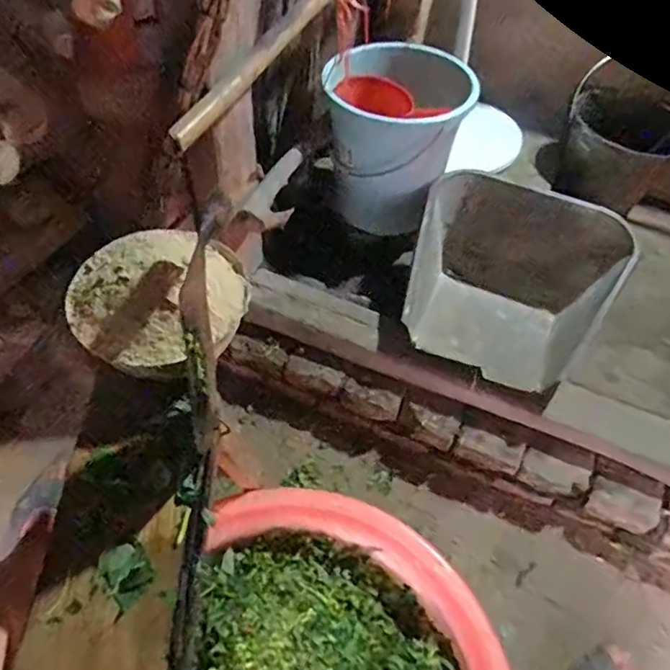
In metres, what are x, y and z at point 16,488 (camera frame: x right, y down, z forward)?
(-0.572, 0.275, 1.018)

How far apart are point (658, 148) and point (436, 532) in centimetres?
117.8

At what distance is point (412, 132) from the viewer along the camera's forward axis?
1145 millimetres

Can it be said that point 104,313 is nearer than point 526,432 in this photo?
Yes

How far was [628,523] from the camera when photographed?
1.017 meters

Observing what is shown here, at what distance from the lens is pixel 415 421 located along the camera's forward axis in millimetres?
1092

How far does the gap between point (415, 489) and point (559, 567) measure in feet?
0.953

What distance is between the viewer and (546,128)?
1593 mm

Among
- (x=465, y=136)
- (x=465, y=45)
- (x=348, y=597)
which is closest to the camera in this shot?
(x=348, y=597)

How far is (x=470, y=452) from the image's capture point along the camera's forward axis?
1063 mm

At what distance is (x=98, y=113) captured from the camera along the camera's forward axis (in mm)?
791

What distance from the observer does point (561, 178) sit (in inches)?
64.45

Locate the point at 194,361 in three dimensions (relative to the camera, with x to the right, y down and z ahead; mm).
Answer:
(-125, 23, 501)

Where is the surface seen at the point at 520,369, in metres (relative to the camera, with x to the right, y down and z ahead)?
(0.382, 0.072, 1.166)

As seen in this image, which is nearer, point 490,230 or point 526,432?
point 526,432

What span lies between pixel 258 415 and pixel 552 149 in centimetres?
114.1

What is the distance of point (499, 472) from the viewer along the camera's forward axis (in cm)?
104.9

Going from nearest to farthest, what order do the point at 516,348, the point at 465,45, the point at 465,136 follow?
the point at 516,348 < the point at 465,45 < the point at 465,136

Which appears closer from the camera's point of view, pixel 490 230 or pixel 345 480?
pixel 345 480

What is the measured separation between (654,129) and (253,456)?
4.309 feet

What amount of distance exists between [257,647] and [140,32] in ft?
2.720

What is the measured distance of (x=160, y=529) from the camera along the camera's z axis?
569mm

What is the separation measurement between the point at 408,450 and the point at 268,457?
0.934 feet
